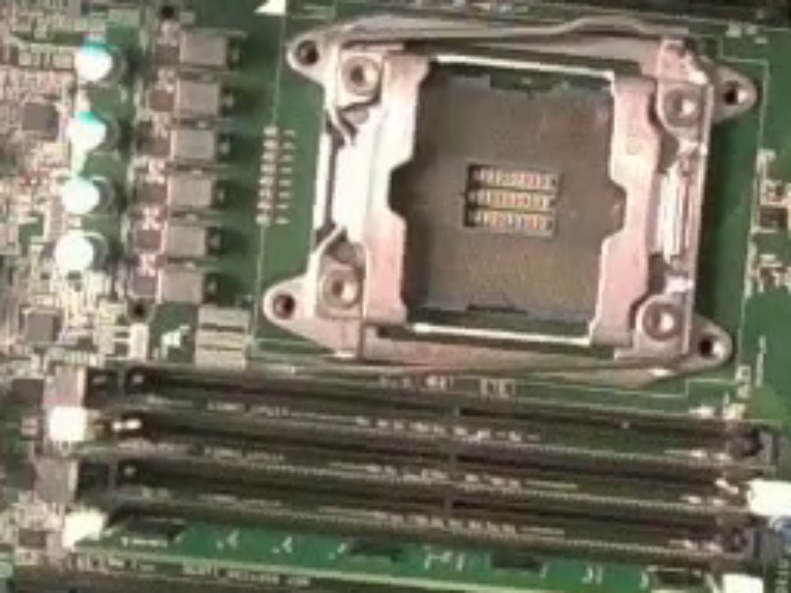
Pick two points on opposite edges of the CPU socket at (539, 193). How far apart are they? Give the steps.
Physical size: about 8.4 cm
Edge pixels: (318, 180), (702, 203)
Size in the image = sqrt((702 - 318)^2 + (203 - 180)^2) = 385 px
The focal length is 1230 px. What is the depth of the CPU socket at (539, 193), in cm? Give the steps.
Depth = focal length * physical size / size in the image = 1230 * 8.4 / 385 = 26.8 cm
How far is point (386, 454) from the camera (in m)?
0.270
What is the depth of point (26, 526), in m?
0.272
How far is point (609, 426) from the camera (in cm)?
27.0
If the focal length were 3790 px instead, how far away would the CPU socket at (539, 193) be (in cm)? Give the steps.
Depth = focal length * physical size / size in the image = 3790 * 8.4 / 385 = 82.7 cm
